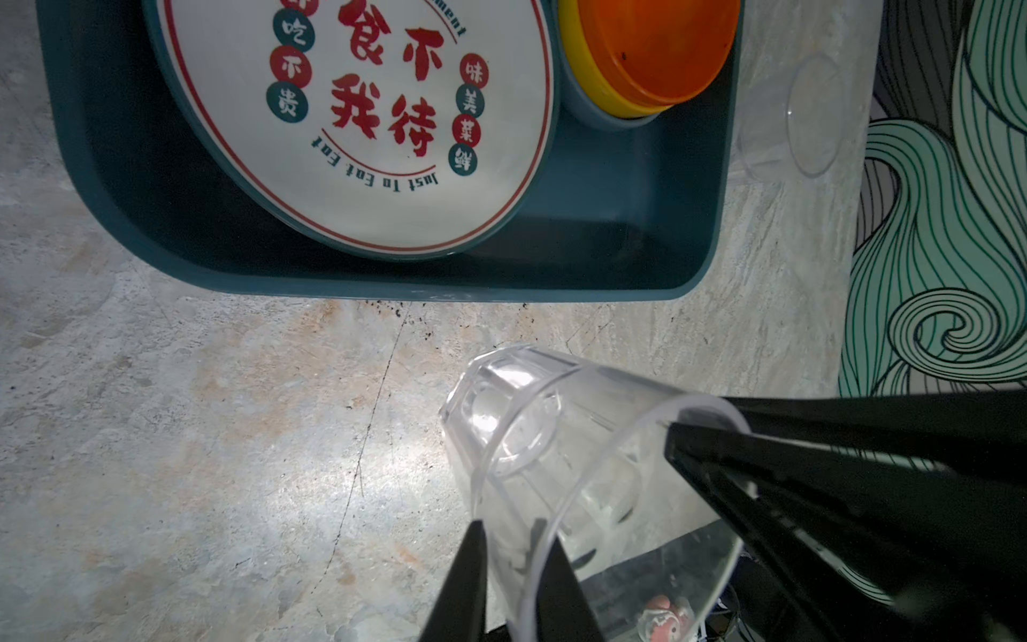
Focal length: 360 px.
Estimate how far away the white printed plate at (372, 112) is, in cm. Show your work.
Physical span: about 18.5 cm
Edge pixels: (194, 129), (554, 129)
Span in pixels = 554 - 194 = 360 px
Distance = focal length * physical span / span in pixels = 360 * 18.5 / 360 = 18.5 cm
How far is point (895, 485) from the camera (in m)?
0.08
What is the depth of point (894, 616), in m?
0.09
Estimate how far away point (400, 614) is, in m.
0.28
